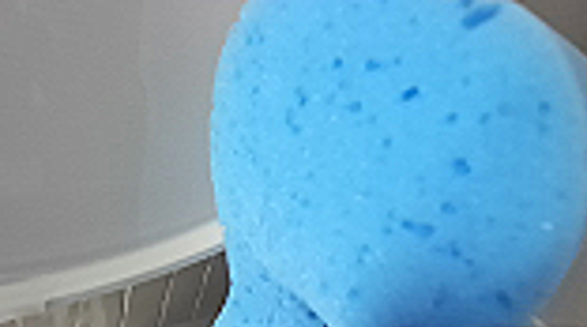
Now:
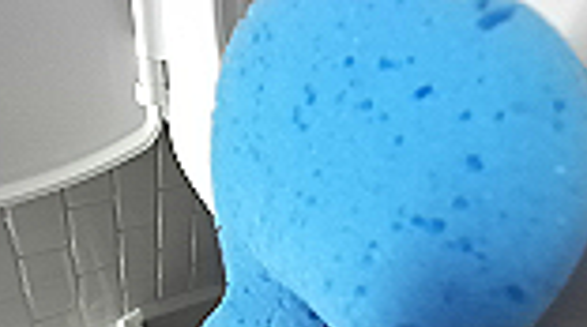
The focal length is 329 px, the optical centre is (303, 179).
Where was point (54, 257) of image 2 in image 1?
hidden
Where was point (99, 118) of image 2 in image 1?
[198, 192]
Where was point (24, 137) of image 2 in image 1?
[99, 214]
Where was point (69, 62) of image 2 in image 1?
[178, 117]
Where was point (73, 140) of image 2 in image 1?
[160, 220]
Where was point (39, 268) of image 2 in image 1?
hidden
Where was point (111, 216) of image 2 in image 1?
hidden
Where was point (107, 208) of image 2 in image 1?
hidden
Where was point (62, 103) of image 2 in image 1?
[157, 171]
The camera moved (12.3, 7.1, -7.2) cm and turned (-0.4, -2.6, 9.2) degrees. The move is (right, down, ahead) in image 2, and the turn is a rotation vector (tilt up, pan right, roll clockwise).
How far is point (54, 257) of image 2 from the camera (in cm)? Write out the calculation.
In image 1: hidden, so can't triangulate
Estimated depth ~ 59.3 cm
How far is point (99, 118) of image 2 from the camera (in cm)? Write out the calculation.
In image 1: (198, 192)
Lens distortion: small
With the camera's turn undone = (198, 192) rotated by (0.4, 2.6, -9.2) degrees = (217, 205)
Disparity in x = 217 - 99 = 118 px
Pixels from centre = 217 - 303 = -86 px
Depth = (focal length * move right - pixels from centre * move ahead) / disparity = (329 * 12.3 - (-86) * (-7.2)) / 118 = (4046.7 - 619.2) / 118 = 3427.5 / 118 = 29.0 cm
